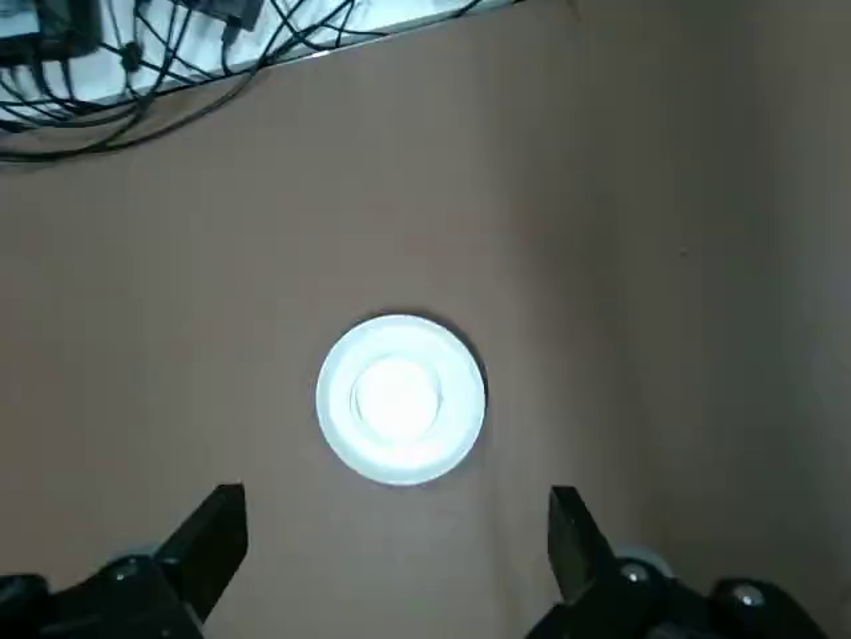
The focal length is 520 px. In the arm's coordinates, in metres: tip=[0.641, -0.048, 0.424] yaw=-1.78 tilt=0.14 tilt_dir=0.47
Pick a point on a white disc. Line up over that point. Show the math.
White disc: at (400, 389)
Where the gripper would land: (460, 366)
Error right in the picture ≈ -0.067 m
Error up in the picture ≈ -0.026 m
Picture right, in the arm's axes = (cos(yaw), sin(yaw)) = (cos(-1.78), sin(-1.78)) = (-0.208, -0.978)
Picture up, in the arm's axes = (-sin(yaw), cos(yaw)) = (0.978, -0.208)
Move = error right · picture right + error up · picture up = -0.067 · (-0.208, -0.978) + (-0.026) · (0.978, -0.208) = (-0.011, 0.071) m
Target = tip + move = (0.641, -0.048) + (-0.011, 0.071) = (0.630, 0.023) m
Distance to move = √((-0.011)² + 0.071²) = 0.072 m
Lined up to begin with (within 0.02 m)? 0.072 ≥ 0.02, so no
